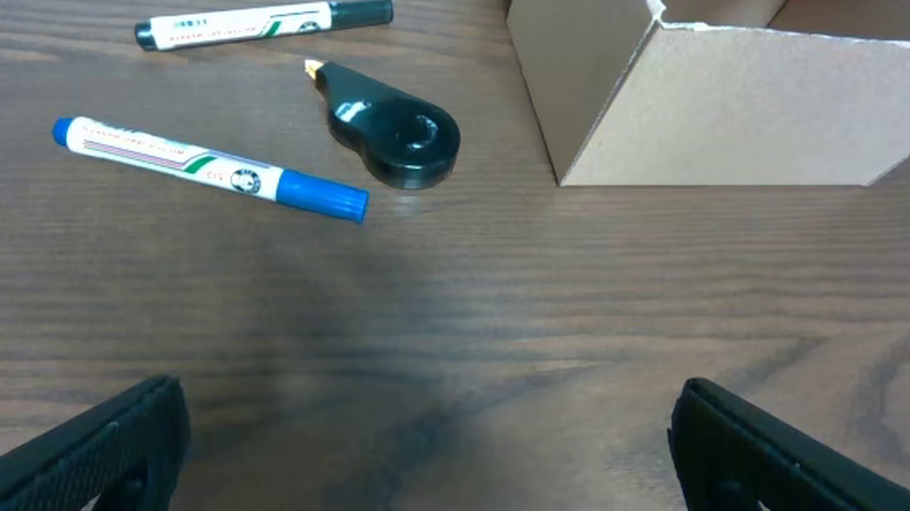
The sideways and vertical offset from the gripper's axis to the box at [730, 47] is 11.4 centimetres right and 4.4 centimetres up.
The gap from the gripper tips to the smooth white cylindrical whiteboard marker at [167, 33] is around 25.3 centimetres.
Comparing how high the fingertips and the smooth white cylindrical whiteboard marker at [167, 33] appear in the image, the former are lower.
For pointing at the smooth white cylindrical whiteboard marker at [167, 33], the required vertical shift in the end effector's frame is up.
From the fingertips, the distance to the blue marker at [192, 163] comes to 17.4 centimetres.
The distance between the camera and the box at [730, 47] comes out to 19.5 centimetres.
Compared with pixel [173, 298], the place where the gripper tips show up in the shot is lower.
